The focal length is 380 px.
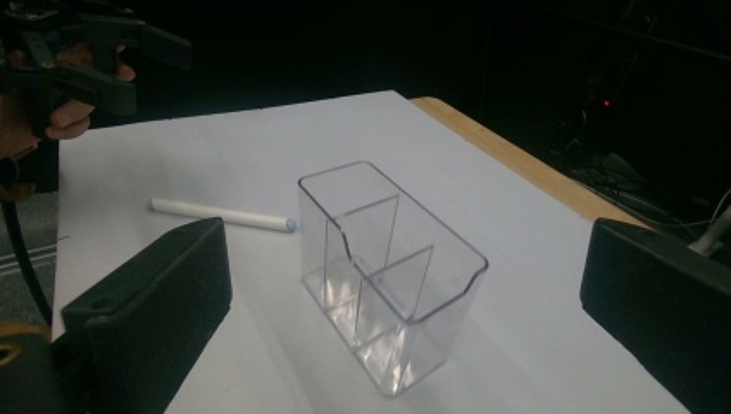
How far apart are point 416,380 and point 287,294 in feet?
0.402

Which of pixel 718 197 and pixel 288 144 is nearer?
pixel 288 144

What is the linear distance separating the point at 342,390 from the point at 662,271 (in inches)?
9.03

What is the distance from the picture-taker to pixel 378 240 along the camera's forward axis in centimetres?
28.1

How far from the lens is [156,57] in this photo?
13.28 inches

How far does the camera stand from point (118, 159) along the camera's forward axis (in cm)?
43.0

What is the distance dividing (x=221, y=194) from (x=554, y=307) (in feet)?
1.132

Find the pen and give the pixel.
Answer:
(223,214)

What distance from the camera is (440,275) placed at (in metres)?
0.250

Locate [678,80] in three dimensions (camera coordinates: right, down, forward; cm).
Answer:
(143.6, -57.9, 170.4)

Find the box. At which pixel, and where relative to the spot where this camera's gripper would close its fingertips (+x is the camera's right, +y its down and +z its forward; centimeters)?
(388, 278), offset (0.7, 4.2, 14.1)

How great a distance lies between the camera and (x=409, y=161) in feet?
1.655

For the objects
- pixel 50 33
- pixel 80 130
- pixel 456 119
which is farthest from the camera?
pixel 456 119

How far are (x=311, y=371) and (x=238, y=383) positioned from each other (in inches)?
1.88

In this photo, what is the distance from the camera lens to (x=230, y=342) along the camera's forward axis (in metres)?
0.268

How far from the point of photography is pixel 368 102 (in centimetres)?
65.6

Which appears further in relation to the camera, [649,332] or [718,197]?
[718,197]

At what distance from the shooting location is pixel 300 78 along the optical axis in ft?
2.724

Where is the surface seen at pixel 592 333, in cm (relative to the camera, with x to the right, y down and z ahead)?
(18.8, 10.5, 30.8)
